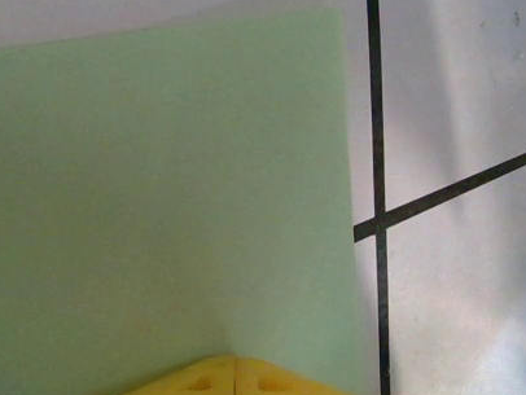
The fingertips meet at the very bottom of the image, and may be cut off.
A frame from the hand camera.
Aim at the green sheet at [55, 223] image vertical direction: Up
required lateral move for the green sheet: Left
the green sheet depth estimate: 71 mm
